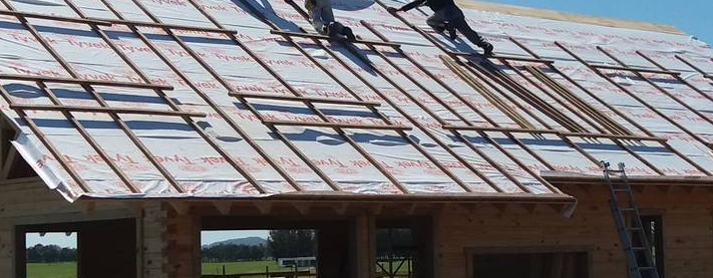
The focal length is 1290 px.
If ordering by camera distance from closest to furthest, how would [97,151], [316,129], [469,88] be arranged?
[97,151] < [316,129] < [469,88]

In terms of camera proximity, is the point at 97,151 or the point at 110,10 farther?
the point at 110,10

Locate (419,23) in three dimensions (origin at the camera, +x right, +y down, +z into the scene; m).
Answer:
(0.88, -1.62, 18.19)

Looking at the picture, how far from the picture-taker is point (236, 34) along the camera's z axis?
48.6 feet

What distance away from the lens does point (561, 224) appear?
1401 centimetres

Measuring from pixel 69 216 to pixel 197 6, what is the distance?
4.07 meters

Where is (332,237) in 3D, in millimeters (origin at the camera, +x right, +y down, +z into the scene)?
(-335, 1380, 18043)

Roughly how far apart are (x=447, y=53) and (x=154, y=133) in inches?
245

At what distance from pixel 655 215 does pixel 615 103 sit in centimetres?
230

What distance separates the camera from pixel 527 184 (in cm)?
1258

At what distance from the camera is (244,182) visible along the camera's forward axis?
35.4 feet

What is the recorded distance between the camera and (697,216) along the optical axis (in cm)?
1538

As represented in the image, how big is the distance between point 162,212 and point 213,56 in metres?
3.17

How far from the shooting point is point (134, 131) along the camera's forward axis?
37.4ft

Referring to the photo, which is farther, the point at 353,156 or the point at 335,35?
the point at 335,35

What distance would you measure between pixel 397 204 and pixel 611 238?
373cm

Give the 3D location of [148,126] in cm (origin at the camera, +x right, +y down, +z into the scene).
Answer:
(-187, -12, 1160)

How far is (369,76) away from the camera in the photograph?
14820 mm

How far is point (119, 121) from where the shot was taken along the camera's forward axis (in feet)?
37.7

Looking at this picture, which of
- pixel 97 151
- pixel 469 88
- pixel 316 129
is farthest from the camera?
pixel 469 88

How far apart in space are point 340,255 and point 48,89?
6.99 metres

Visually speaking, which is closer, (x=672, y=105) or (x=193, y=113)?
(x=193, y=113)

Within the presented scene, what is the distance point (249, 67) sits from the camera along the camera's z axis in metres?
13.9
